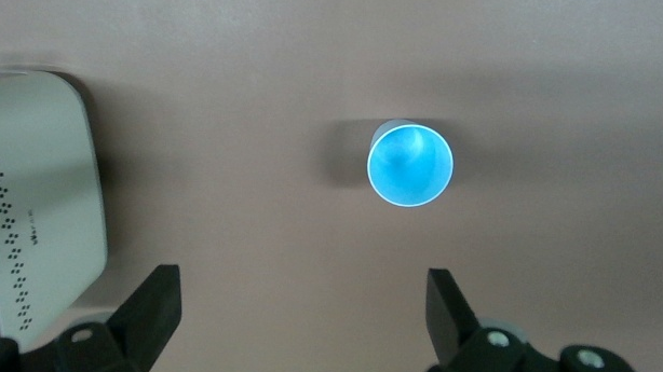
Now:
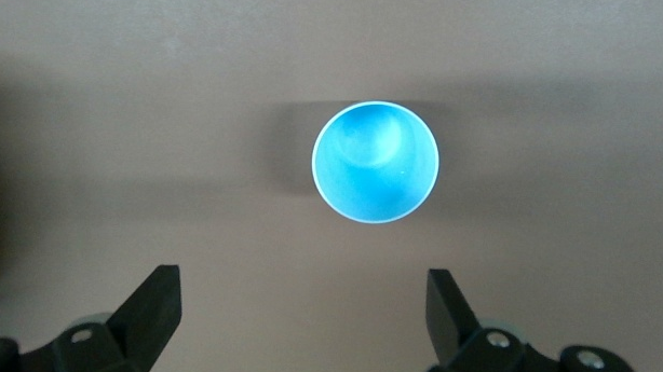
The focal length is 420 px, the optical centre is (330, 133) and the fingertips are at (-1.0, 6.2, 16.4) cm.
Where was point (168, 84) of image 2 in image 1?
[252, 107]
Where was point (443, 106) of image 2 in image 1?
[455, 120]
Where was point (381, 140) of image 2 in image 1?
[410, 147]
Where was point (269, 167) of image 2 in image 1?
[326, 167]
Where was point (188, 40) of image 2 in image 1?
[266, 75]
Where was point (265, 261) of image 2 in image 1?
[320, 238]
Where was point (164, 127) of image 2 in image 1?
[248, 138]
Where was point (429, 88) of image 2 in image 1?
[444, 109]
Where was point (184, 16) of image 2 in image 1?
[264, 58]
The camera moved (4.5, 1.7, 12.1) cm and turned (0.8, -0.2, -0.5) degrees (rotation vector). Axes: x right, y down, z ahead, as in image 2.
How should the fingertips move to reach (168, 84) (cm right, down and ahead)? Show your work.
Match in image 1: (252, 107)
Lens distortion: small
With the camera's turn undone = (252, 107) rotated by (-0.8, 0.2, 0.5) degrees = (254, 112)
Disparity in x = 254 - 168 = 86 px
Pixels from centre = 254 - 330 = -76 px
Depth = (focal length * move right - pixels from centre * move ahead) / disparity = (420 * 4.5 - (-76) * 12.1) / 86 = (1890 - (-919.6)) / 86 = 2809.6 / 86 = 32.7 cm
Right of the camera = (x - centre x) * depth / focal length = (168 - 330) * 32.7 / 420 = -12.6 cm
Down from the camera = (y - centre y) * depth / focal length = (84 - 133) * 32.7 / 420 = -3.8 cm
Offset = (right, down, depth) - fingertips = (-12.6, -3.8, 32.7) - (-1.0, 6.2, 16.4) = (-11.6, -10.0, 16.3) cm
Would the fingertips close on that exact spot? no
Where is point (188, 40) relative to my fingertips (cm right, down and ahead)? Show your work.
Match in image 1: (266, 75)
Lens distortion: small
With the camera's turn undone = (266, 75) rotated by (-0.8, 0.2, 0.5) degrees = (268, 80)
Disparity in x = 268 - 188 = 80 px
Pixels from centre = 268 - 330 = -62 px
Depth = (focal length * move right - pixels from centre * move ahead) / disparity = (420 * 4.5 - (-62) * 12.1) / 80 = (1890 - (-750.2)) / 80 = 2640.2 / 80 = 33.0 cm
Right of the camera = (x - centre x) * depth / focal length = (188 - 330) * 33.0 / 420 = -11.2 cm
Down from the camera = (y - centre y) * depth / focal length = (40 - 133) * 33.0 / 420 = -7.3 cm
Offset = (right, down, depth) - fingertips = (-11.2, -7.3, 33.0) - (-1.0, 6.2, 16.4) = (-10.2, -13.5, 16.6) cm
Would the fingertips close on that exact spot? no
